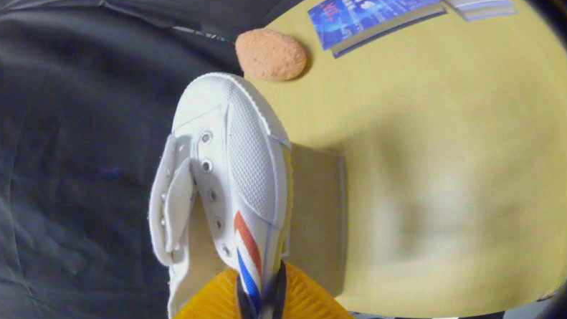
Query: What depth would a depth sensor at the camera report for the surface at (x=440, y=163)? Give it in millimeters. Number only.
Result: 266
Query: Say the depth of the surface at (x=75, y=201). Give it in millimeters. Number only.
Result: 392
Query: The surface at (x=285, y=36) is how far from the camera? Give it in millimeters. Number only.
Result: 439
